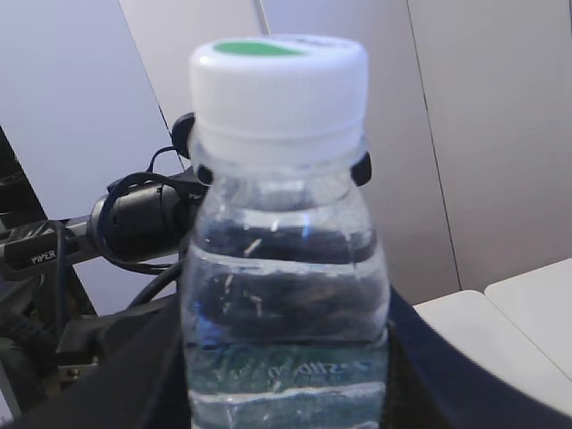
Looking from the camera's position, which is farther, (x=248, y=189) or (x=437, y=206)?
(x=437, y=206)

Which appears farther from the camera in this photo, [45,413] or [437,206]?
[437,206]

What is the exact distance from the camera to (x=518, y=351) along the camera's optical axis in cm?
69.3

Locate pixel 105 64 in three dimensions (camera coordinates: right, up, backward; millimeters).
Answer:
(-389, 285, -948)

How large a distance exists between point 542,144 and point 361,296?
129.5cm

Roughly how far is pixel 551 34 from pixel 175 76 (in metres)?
0.91

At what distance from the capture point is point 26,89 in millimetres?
920

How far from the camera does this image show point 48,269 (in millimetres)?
280

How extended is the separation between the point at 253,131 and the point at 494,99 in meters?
1.22

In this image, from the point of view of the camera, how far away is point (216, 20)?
97.9 cm

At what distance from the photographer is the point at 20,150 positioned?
3.073 ft

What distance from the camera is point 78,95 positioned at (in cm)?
94.7

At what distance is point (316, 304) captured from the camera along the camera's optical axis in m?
0.09

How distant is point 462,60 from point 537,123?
0.882 ft

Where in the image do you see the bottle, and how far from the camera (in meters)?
[283,268], 0.088 meters

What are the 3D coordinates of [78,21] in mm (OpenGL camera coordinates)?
(-430, 361, -910)

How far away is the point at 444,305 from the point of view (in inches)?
33.35

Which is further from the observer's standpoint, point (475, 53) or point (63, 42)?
point (475, 53)
